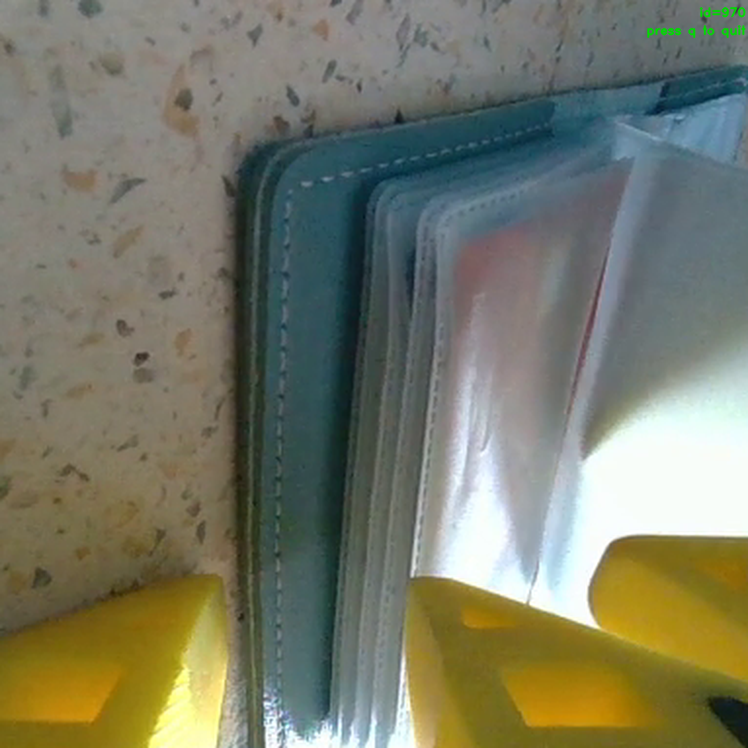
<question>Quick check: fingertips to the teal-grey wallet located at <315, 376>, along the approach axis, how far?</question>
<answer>1.0 cm</answer>
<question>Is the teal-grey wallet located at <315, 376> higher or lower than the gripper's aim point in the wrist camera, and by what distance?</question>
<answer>2.8 cm up</answer>
